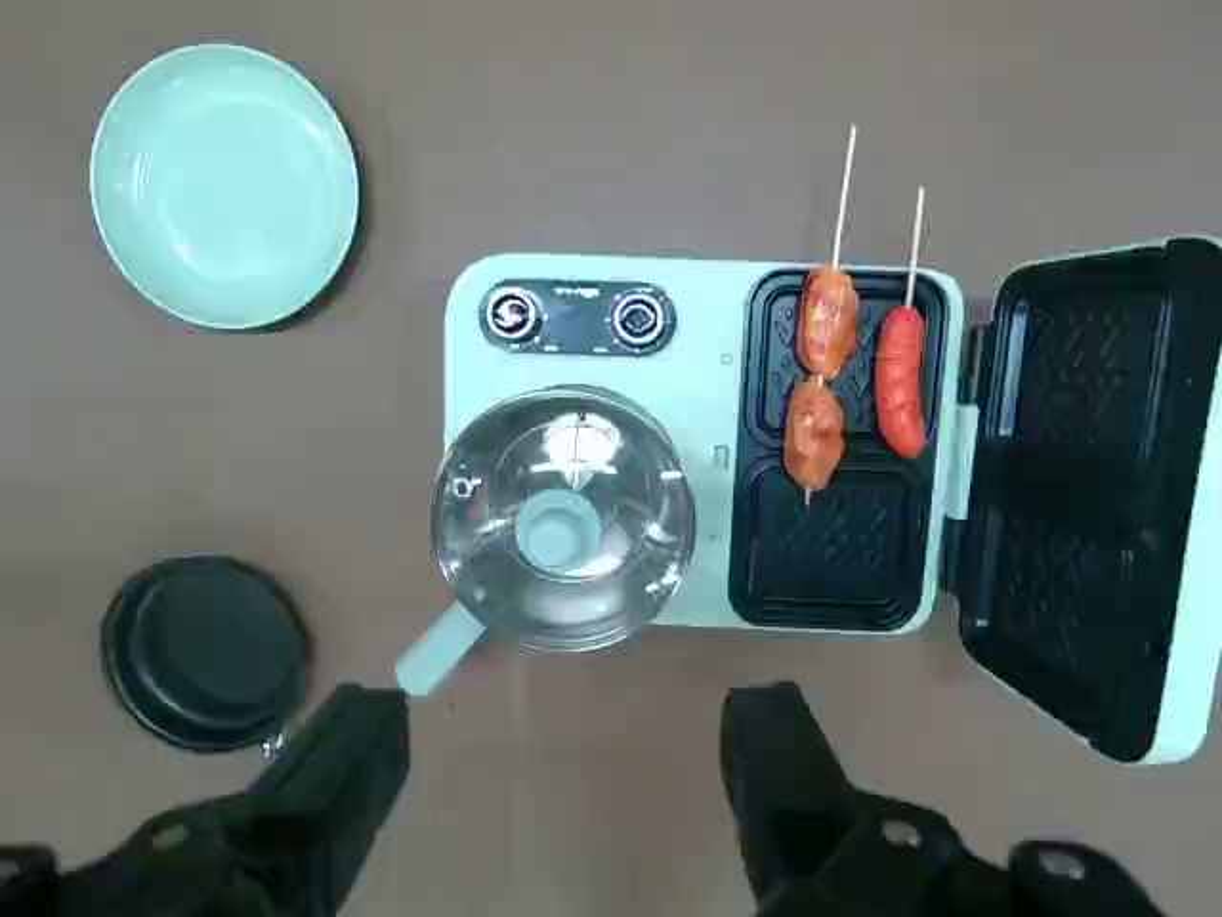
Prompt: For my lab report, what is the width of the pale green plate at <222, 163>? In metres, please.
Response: Roughly 0.199 metres.

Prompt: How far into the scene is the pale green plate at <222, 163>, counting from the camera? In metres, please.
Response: 0.550 metres from the camera.

